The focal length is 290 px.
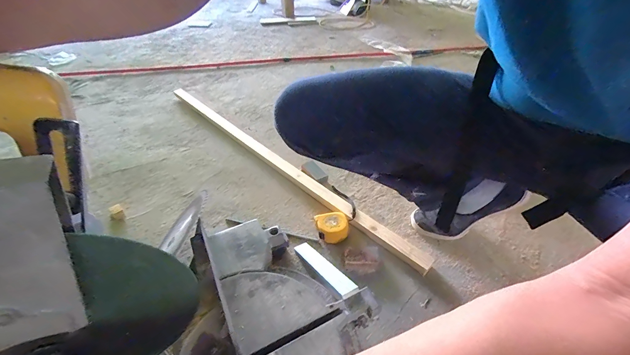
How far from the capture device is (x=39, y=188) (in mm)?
133

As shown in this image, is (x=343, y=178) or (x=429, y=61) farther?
(x=429, y=61)

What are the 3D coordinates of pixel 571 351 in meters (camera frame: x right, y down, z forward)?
(0.136, 0.092, 0.153)

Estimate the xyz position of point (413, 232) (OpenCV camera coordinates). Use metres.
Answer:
(0.229, 0.128, 0.674)

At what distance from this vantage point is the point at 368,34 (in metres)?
1.89

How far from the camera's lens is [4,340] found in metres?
0.17

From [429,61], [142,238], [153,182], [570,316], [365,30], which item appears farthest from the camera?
[365,30]

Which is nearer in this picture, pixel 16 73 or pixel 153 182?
pixel 16 73

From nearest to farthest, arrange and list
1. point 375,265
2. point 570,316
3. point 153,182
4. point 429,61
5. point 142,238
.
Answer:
point 570,316 → point 375,265 → point 142,238 → point 153,182 → point 429,61

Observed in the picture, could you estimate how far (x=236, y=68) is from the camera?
1450mm

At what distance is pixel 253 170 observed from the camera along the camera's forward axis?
83.2 centimetres

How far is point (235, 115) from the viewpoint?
108.9cm

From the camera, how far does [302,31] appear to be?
1.88m

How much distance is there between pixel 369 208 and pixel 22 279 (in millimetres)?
659

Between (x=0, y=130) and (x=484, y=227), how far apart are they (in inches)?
30.66

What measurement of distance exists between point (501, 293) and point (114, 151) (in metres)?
1.04

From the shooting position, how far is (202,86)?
1.33 meters

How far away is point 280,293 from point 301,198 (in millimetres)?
332

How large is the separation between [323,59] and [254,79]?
41.2cm

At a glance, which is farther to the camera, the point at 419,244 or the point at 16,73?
the point at 419,244

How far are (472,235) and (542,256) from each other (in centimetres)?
13.3

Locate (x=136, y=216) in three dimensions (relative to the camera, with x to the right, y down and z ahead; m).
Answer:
(-0.437, 0.096, 0.709)

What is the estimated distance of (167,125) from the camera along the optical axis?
1041mm
